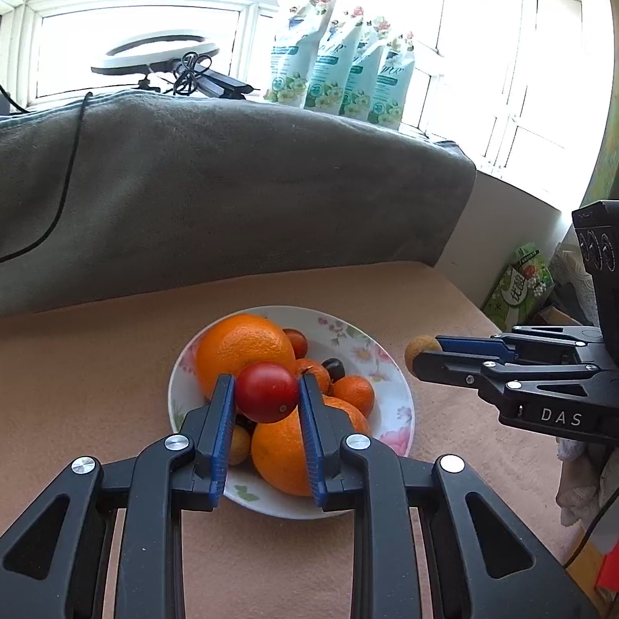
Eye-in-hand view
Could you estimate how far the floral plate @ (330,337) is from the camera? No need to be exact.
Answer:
27 cm
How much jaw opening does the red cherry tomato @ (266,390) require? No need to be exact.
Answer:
2 cm
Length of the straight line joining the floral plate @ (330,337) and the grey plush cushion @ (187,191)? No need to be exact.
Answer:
17 cm
